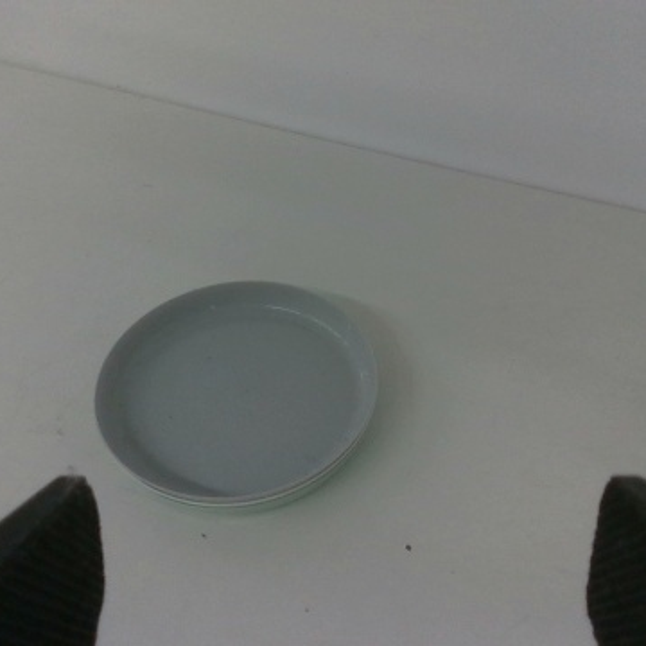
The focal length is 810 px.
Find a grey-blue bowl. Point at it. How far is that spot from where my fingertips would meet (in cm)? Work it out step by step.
Where the fingertips would meet: at (348, 537), depth ≈ 11.9 cm
Grey-blue bowl: at (235, 393), depth ≈ 55.5 cm
Ahead = object depth − fingertip depth = 55.5 − 11.9 = 43.6 cm
Right of the fingertips ≈ -5.3 cm
Down from the fingertips ≈ 1.8 cm
Straight-line distance = √(ahead² + right² + down²) = √(43.6² + (-5.3)² + 1.8²) = 44.0 cm
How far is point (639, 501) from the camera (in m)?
0.105
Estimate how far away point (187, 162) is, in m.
0.727
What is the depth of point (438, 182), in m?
0.685
